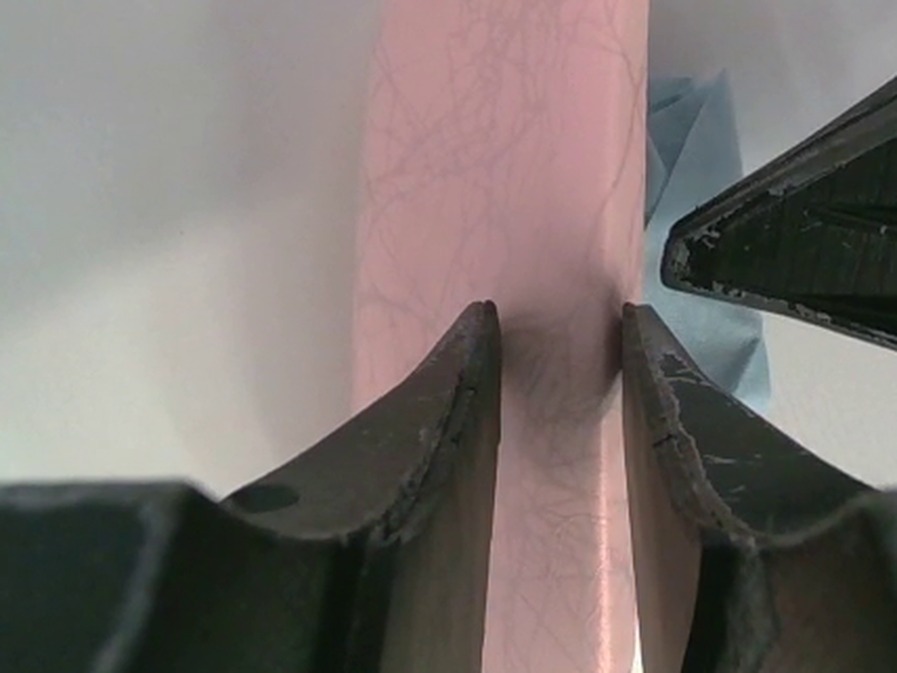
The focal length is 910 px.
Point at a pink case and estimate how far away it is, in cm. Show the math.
Position in the image: (508, 97)
Edge pixels: (357, 287), (638, 293)
Apparent span = √((638 − 357)² + (293 − 287)²) = 281 px
Real span ≈ 4.8 cm
Distance = focal length × real span / apparent span = 910 × 4.8 / 281 = 15.5 cm
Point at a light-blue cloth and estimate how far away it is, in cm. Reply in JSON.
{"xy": [692, 131], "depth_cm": 24.0}
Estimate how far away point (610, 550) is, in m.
0.14
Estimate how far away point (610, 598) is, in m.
0.14
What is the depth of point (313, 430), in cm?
20.2
